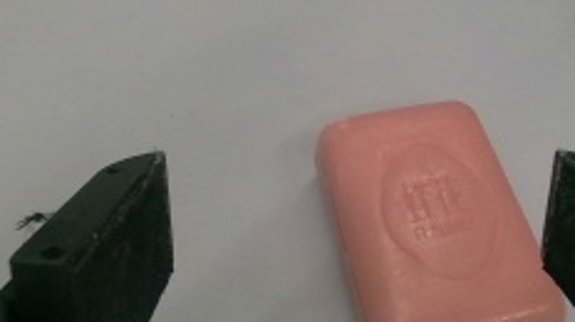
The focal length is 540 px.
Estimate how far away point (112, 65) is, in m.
0.210
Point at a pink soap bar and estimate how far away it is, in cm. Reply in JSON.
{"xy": [462, 303], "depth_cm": 13.7}
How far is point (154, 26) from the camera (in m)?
0.221
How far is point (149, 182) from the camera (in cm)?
8.8
